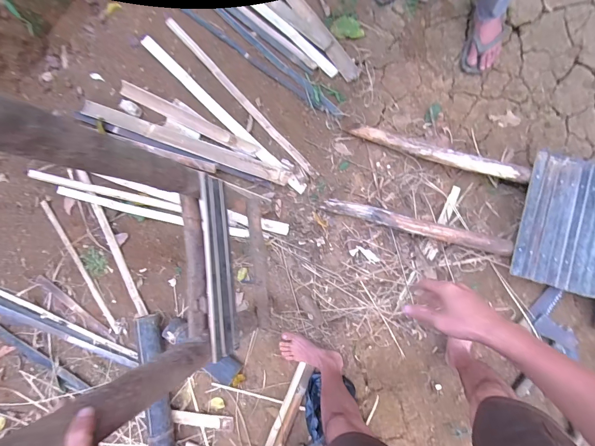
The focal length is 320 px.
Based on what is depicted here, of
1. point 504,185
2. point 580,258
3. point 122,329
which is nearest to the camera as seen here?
point 580,258

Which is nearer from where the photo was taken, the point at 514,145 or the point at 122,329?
the point at 514,145

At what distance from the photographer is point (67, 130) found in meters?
0.37

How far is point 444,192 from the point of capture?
1.17 metres

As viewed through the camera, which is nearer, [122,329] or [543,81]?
[543,81]

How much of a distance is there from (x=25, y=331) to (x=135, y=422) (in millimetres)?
616

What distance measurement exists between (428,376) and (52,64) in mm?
2264

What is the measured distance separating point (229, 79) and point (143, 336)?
3.452ft

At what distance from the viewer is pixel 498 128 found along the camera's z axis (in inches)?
44.97

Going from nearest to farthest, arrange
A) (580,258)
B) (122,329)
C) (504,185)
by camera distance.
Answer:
1. (580,258)
2. (504,185)
3. (122,329)

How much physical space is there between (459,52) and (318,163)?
62.9cm

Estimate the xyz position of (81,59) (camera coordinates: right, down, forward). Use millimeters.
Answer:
(-979, -739, 1469)

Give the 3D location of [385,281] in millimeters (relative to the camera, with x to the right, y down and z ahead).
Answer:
(320, 211, 1174)

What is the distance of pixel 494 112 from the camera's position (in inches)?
45.06

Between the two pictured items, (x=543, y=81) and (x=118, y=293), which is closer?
(x=543, y=81)

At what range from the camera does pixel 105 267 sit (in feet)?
4.43

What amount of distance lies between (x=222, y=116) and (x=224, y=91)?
11.0 cm

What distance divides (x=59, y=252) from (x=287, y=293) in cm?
98.6

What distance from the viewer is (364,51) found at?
1.22 metres

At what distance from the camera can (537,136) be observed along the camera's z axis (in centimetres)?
113.7

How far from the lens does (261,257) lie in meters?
0.96

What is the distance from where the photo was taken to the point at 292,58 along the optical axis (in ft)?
4.11

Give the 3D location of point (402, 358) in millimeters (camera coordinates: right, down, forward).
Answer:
(377, 482, 1156)
